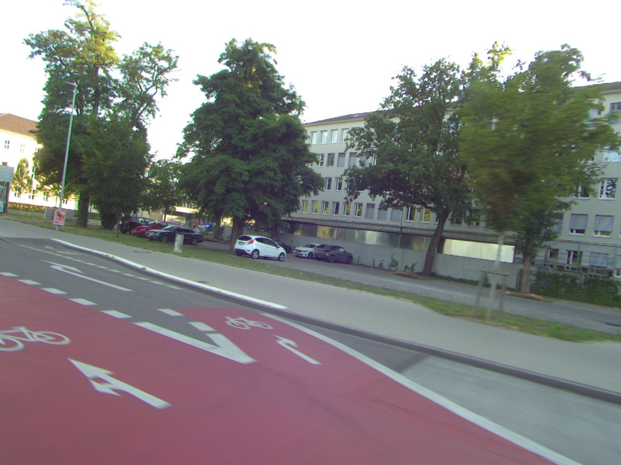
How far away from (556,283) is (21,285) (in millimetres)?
30898

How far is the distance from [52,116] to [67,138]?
5.55 metres

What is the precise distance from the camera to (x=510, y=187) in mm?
9520

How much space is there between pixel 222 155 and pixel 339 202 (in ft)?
87.1

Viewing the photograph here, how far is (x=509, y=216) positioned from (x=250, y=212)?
2047 cm

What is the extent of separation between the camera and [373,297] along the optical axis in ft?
38.2

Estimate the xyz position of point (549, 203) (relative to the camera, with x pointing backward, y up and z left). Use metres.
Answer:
(-10.49, 0.76, -6.46)

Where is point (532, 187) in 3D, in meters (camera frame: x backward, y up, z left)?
(-9.86, 1.10, -5.64)

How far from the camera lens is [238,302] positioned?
357 inches

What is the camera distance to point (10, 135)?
70.3 m

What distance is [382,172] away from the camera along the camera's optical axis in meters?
26.7

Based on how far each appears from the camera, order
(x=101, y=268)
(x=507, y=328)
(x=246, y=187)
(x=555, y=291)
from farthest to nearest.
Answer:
1. (x=555, y=291)
2. (x=246, y=187)
3. (x=101, y=268)
4. (x=507, y=328)

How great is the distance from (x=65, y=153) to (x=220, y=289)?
2525 centimetres

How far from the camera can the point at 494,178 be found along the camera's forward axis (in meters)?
8.89

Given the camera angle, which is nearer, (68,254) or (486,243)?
(68,254)

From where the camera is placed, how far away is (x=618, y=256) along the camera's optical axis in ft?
108

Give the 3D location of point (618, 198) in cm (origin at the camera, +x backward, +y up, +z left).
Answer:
(-3342, 276, -2646)

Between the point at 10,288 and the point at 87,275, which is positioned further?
the point at 87,275

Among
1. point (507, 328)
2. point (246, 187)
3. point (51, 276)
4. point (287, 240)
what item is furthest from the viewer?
point (287, 240)

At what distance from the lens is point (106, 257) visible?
1444cm

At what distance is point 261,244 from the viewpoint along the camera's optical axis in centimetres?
2456

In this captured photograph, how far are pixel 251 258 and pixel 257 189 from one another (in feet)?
14.9

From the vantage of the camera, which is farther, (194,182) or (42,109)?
(42,109)
